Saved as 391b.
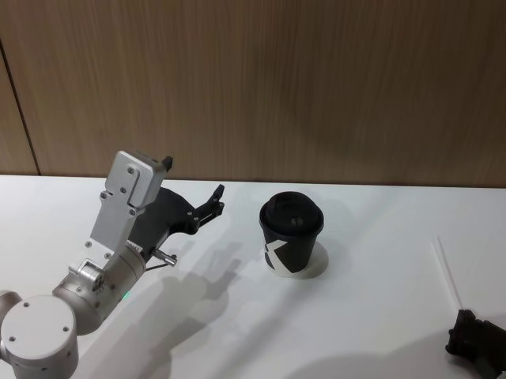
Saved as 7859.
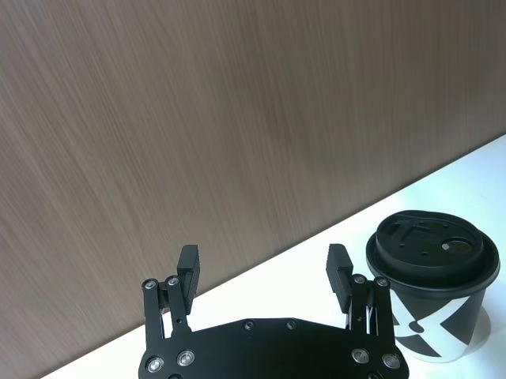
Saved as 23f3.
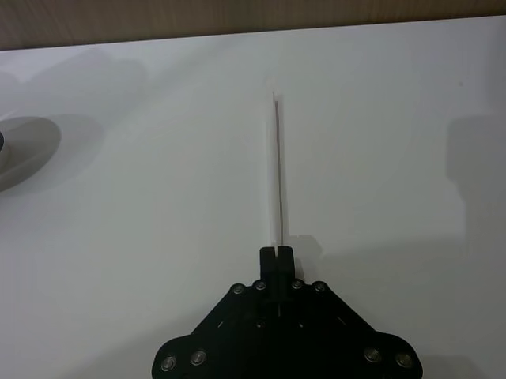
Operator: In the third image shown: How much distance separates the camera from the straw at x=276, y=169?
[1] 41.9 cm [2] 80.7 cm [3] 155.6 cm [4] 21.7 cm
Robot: 4
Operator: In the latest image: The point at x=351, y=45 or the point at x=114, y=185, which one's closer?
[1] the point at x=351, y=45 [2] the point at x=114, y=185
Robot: 2
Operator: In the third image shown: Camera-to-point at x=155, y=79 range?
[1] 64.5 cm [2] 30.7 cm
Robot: 2
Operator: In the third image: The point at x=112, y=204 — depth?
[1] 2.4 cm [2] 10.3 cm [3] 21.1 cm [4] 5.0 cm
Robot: 3
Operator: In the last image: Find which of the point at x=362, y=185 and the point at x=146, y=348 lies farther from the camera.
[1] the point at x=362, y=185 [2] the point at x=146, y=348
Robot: 1
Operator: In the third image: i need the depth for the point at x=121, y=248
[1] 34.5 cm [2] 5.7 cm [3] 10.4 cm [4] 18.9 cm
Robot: 4
